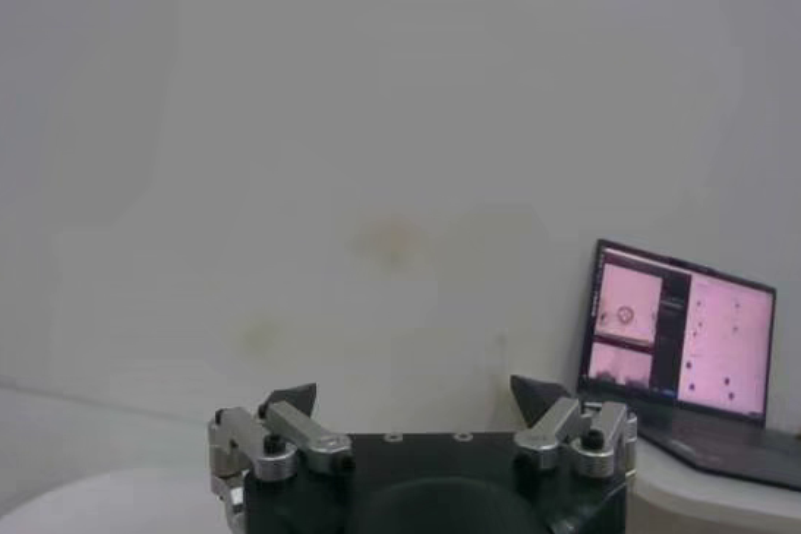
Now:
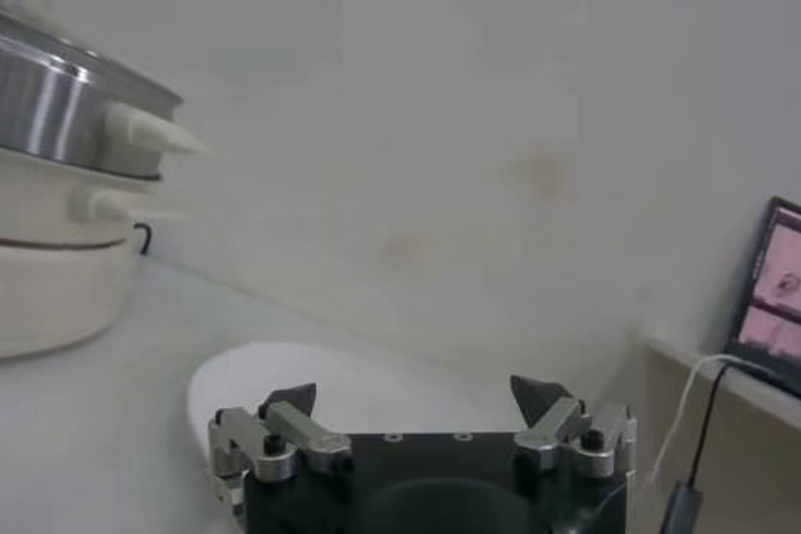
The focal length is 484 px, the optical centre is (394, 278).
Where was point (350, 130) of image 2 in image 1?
[189, 224]
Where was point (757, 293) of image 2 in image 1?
[598, 328]
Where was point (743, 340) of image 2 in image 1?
[592, 374]
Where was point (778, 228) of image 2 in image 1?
[607, 267]
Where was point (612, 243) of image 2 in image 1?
[463, 300]
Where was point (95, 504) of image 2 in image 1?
out of view
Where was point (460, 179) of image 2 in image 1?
[307, 259]
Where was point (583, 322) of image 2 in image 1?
[448, 380]
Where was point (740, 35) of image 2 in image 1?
[545, 101]
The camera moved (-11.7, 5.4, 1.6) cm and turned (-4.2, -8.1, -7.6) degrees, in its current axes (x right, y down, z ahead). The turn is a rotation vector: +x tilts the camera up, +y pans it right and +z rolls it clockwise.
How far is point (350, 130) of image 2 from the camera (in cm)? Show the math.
Same point in image 1: (189, 224)
Lens distortion: small
Without the rotation = (189, 224) rotated by (4.2, 8.1, 7.6) degrees = (274, 170)
Disparity in x = 274 - 350 = -76 px
Pixels from centre = 274 - 394 = -120 px
Depth = (focal length * move right - pixels from centre * move ahead) / disparity = (484 * (-11.7) - (-120) * 1.6) / (-76) = (-5662.8 - (-192)) / (-76) = -5470.8 / (-76) = 72.0 cm
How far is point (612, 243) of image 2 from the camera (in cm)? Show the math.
Same point in image 1: (463, 300)
Lens distortion: small
Without the rotation = (463, 300) rotated by (4.2, 8.1, 7.6) degrees = (533, 279)
Disparity in x = 533 - 612 = -79 px
Pixels from centre = 533 - 394 = 139 px
Depth = (focal length * move right - pixels from centre * move ahead) / disparity = (484 * (-11.7) - 139 * 1.6) / (-79) = (-5662.8 - 222.4) / (-79) = -5885.2 / (-79) = 74.5 cm
